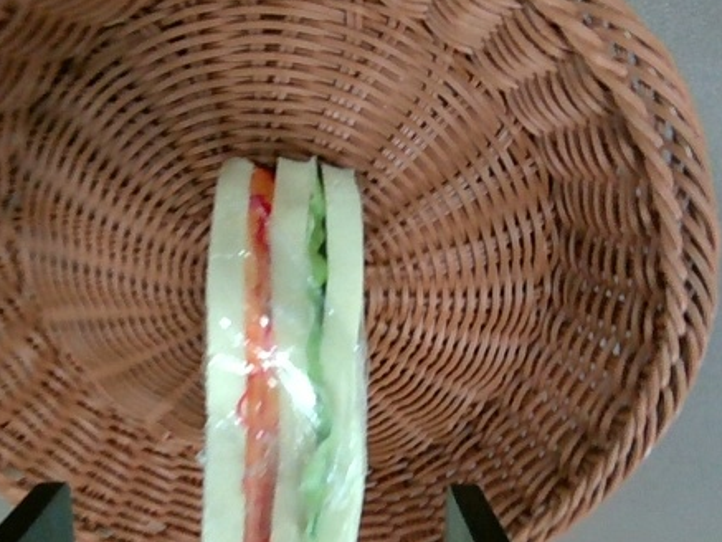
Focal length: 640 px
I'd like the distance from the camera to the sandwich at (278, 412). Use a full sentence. The depth of the sandwich at (278, 412) is 0.192 m.
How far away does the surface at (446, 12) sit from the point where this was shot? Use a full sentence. The surface at (446, 12) lies at roughly 0.196 m from the camera.
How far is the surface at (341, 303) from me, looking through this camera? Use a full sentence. The z-distance from the camera to the surface at (341, 303) is 0.205 m.
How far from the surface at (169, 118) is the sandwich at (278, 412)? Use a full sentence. A string stretched from the sandwich at (278, 412) to the surface at (169, 118) would measure 0.110 m.
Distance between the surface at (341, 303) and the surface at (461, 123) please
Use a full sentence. distance from the surface at (341, 303) to the surface at (461, 123) is roughly 0.076 m
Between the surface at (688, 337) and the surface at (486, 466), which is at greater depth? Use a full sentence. In this photo, of the surface at (688, 337) and the surface at (486, 466), the more distant one is the surface at (486, 466).
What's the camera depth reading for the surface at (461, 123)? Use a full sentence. In camera coordinates, the surface at (461, 123) has a depth of 0.224 m.
